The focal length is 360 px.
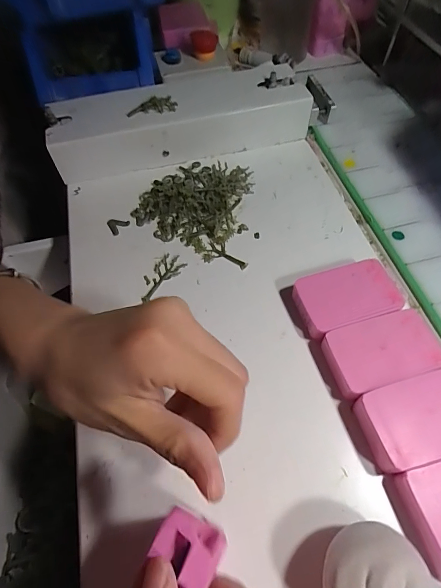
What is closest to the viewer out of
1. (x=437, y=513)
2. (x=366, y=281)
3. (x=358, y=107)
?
(x=437, y=513)

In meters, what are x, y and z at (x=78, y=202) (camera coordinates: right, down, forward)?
(-0.140, -0.091, 0.353)

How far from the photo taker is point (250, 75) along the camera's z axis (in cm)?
36.9

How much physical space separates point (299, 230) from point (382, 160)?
115 mm

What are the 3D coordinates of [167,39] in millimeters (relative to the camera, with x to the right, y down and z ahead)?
(-66, -316, 439)

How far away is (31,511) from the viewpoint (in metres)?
0.290

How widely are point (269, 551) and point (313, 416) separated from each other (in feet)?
0.260

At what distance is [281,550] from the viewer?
0.198 m

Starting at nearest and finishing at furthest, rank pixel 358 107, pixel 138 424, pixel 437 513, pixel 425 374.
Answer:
pixel 138 424 < pixel 437 513 < pixel 425 374 < pixel 358 107

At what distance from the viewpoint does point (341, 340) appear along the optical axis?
0.244 metres

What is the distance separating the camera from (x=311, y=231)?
31.5 cm

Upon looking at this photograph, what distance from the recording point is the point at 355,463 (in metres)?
0.220

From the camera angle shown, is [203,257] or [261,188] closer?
[203,257]

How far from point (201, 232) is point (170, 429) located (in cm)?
20.2

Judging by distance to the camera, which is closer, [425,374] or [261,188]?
[425,374]

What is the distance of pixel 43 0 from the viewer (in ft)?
1.201

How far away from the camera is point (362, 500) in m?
0.209

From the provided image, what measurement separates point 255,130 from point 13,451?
371mm

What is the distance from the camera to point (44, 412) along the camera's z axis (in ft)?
1.135

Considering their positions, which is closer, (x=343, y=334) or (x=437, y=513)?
(x=437, y=513)

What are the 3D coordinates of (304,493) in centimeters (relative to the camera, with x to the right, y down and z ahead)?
(5.0, 11.8, 21.3)

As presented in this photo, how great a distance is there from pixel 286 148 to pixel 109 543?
0.368m

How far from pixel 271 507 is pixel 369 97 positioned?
16.47 inches
